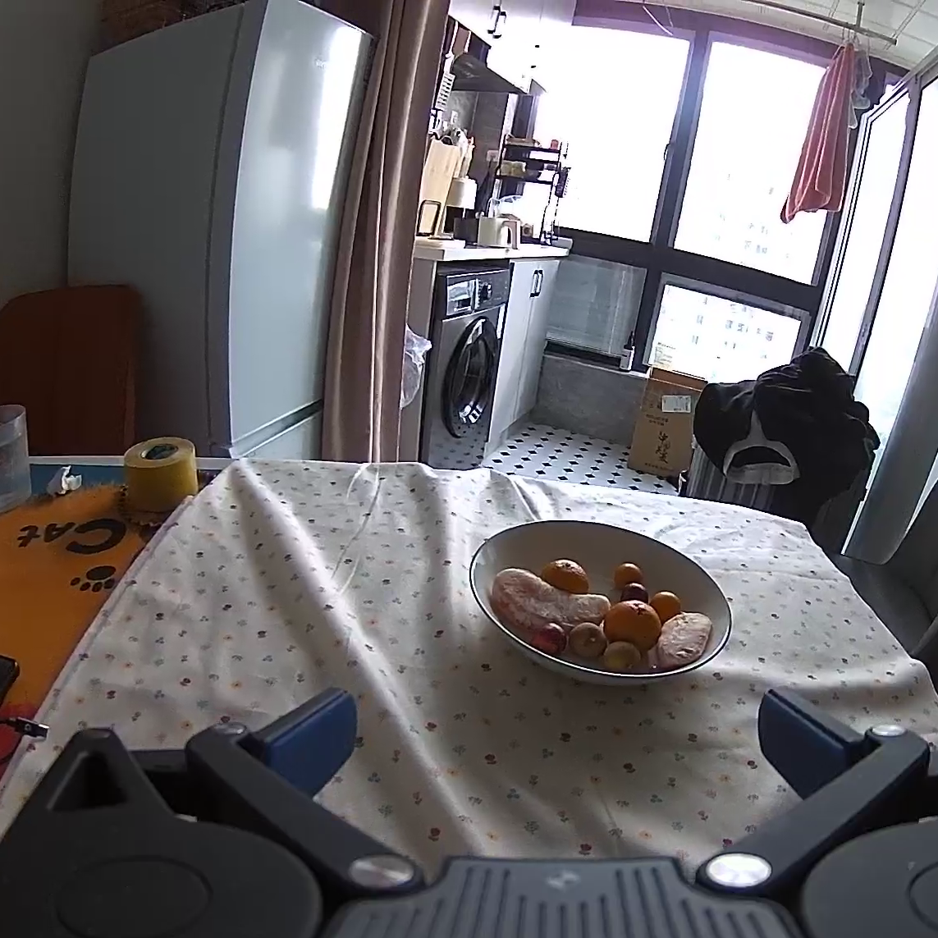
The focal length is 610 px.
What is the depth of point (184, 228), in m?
0.838
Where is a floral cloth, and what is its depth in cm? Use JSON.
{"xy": [301, 579], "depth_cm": 45.7}
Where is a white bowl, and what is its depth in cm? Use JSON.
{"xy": [597, 546], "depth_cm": 55.7}
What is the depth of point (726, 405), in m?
1.405
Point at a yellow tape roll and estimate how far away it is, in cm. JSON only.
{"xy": [159, 464], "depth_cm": 51.0}
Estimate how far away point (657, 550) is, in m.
0.552
